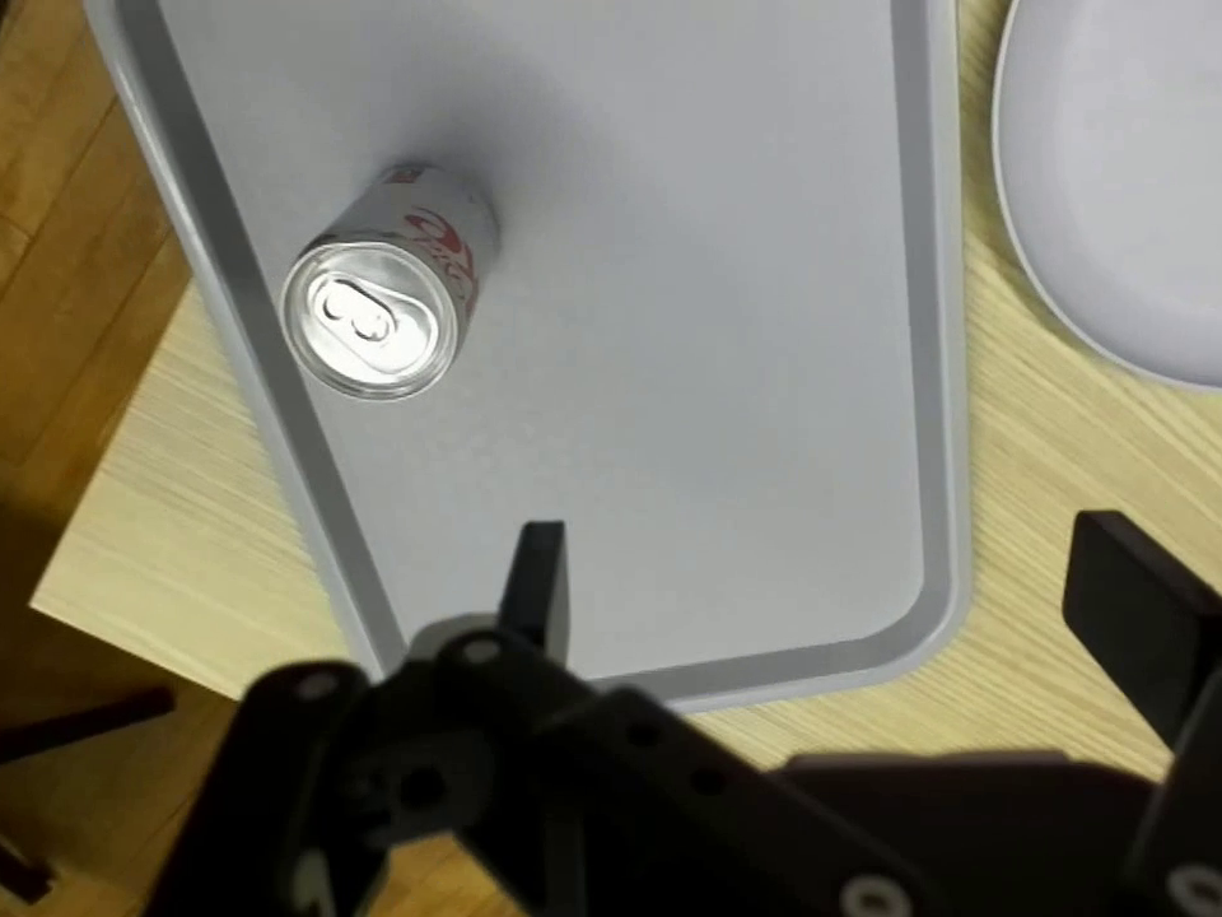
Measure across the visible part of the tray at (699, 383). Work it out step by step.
Actual size ≈ 30.9 cm
Edge pixels: (228, 355), (964, 355)
Size in the image = 964 - 228 = 736 px
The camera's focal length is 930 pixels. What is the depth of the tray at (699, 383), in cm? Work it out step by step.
Distance = focal length * actual size / size in the image = 930 * 30.9 / 736 = 39.0 cm
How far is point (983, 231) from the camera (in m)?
0.387
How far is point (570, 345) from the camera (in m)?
0.405
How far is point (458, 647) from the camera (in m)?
0.113
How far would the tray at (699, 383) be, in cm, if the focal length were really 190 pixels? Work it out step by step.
Distance = focal length * actual size / size in the image = 190 * 30.9 / 736 = 8.0 cm
